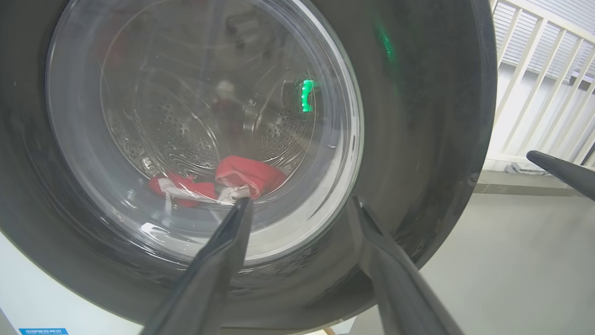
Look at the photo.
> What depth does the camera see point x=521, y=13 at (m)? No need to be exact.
1.20 m
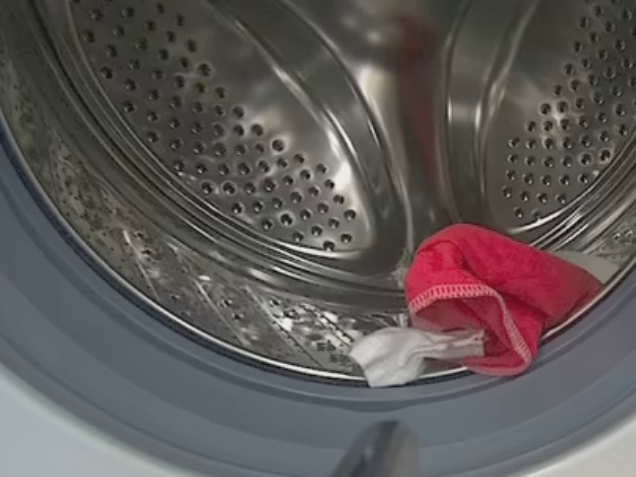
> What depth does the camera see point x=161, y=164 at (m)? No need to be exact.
0.70 m
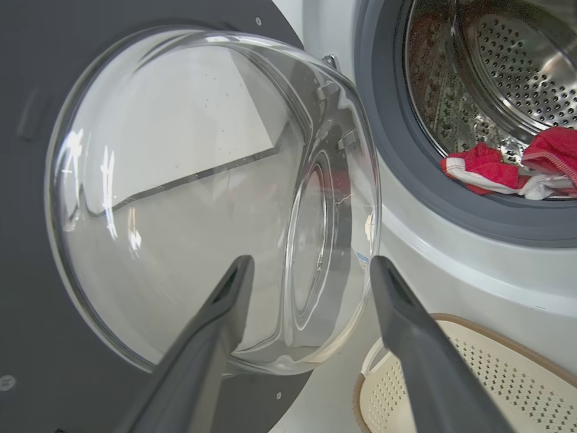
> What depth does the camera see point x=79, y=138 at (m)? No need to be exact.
0.17 m
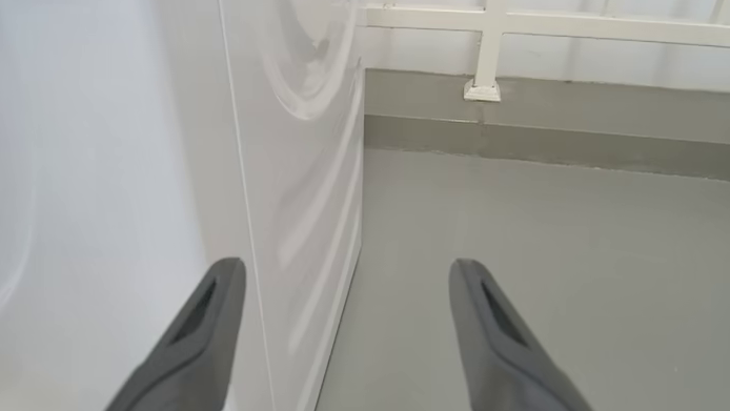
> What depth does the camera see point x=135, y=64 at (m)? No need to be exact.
0.18 m
